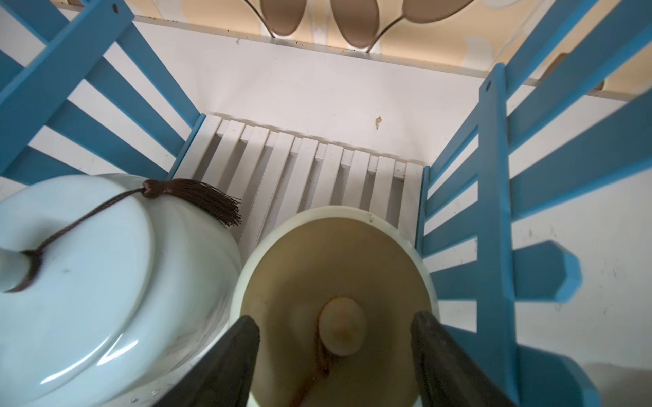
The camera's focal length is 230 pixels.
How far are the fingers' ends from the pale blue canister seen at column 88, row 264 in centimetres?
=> Straight-line range from the fingertips to the pale blue canister seen at column 88, row 264: 11.6 cm.
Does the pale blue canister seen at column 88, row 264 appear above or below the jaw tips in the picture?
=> The pale blue canister seen at column 88, row 264 appears above the jaw tips in the picture.
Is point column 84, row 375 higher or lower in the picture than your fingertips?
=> In the picture, point column 84, row 375 appears lower than the fingertips.
